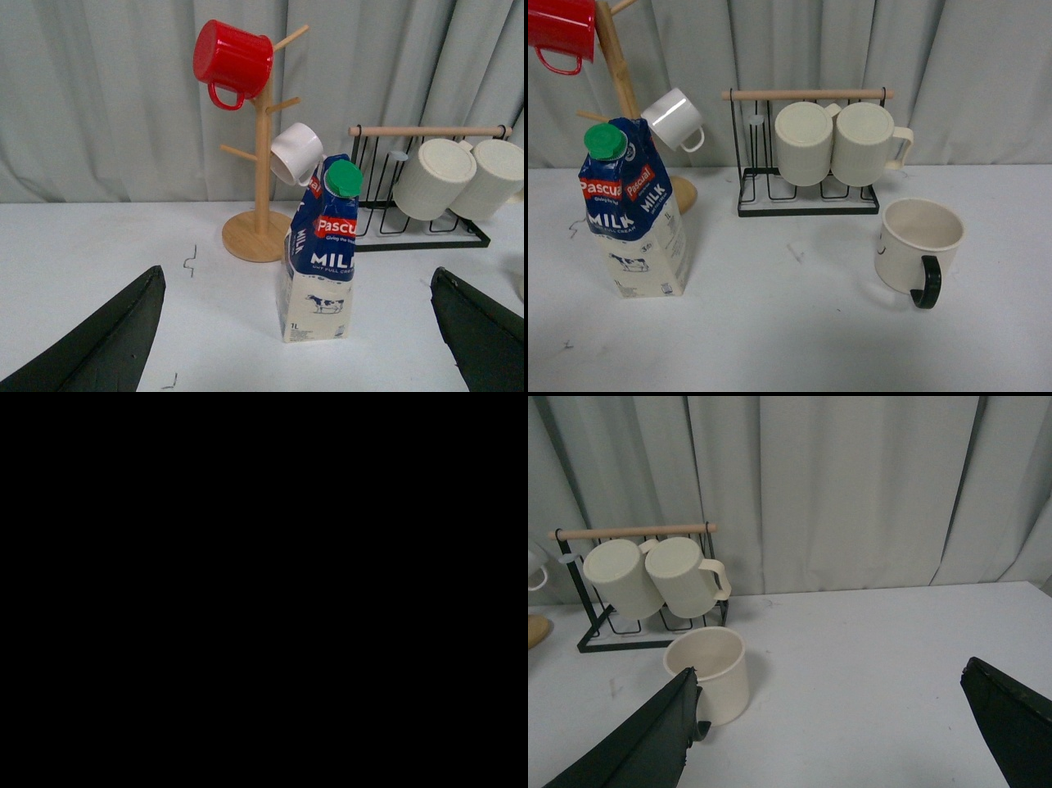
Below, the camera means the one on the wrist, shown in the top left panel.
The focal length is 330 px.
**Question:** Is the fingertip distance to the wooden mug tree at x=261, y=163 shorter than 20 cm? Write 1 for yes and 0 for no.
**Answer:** 0

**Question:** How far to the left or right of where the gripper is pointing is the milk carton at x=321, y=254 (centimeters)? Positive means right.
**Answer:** 4.4

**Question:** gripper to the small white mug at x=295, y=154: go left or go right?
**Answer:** right

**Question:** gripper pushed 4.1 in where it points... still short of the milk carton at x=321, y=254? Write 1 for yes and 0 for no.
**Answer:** 1

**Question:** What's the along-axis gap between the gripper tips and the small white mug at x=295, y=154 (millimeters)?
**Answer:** 349

